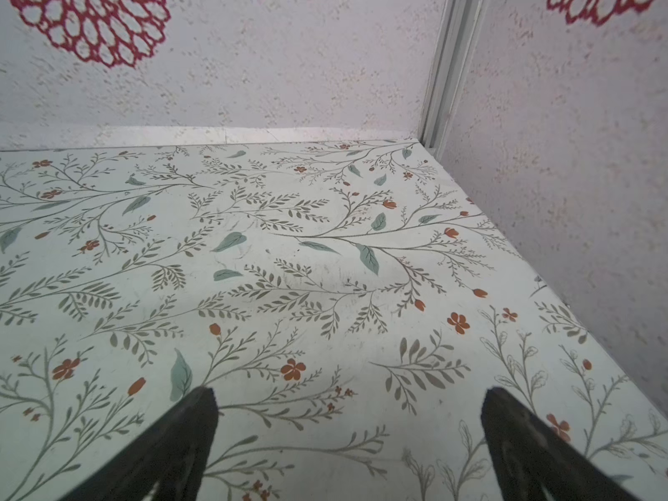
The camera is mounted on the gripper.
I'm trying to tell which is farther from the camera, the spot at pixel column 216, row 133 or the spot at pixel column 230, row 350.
the spot at pixel column 216, row 133
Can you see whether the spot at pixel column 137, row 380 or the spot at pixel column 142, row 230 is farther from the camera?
the spot at pixel column 142, row 230
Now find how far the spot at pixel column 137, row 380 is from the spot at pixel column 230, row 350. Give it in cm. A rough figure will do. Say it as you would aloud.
five centimetres
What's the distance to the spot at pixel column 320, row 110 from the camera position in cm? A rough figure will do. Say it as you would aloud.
forty-five centimetres
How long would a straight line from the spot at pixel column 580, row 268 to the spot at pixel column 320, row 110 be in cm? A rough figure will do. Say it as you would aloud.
forty centimetres
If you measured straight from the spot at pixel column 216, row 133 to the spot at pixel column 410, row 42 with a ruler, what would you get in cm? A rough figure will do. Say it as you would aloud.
thirty-two centimetres
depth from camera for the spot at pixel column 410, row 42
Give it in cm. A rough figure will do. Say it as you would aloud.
forty-one centimetres
